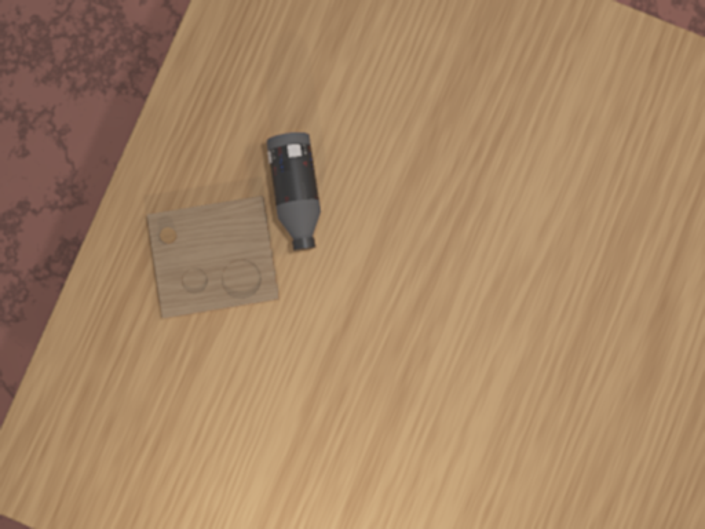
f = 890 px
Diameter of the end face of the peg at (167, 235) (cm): 2.0
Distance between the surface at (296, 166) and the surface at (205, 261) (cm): 17.3
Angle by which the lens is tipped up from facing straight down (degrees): 4
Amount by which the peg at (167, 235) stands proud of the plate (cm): 0.9
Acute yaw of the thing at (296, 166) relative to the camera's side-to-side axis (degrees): 81
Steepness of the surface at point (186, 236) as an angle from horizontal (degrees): 0
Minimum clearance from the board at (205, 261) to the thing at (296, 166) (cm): 1.9
